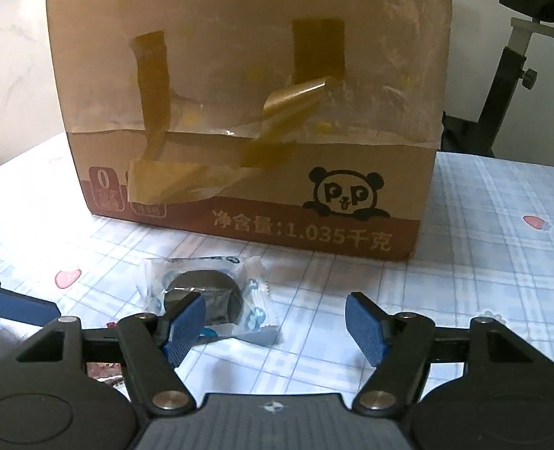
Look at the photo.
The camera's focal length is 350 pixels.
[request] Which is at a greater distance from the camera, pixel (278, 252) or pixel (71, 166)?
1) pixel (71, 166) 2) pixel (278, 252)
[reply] 1) pixel (71, 166)
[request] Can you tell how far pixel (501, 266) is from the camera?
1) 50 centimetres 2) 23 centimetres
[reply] 2) 23 centimetres
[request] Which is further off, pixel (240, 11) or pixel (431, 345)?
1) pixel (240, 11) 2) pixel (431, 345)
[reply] 1) pixel (240, 11)
